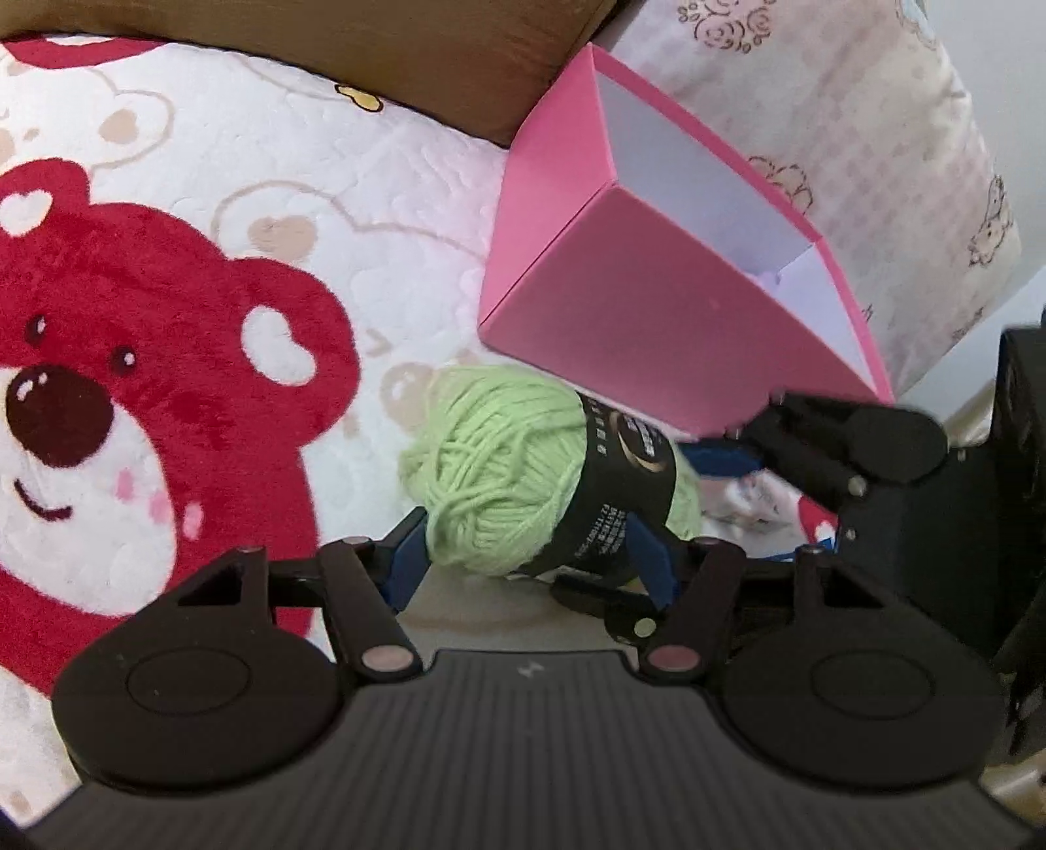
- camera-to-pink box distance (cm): 19.3
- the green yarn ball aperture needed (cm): 5.3
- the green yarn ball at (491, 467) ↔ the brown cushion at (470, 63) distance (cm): 28.8
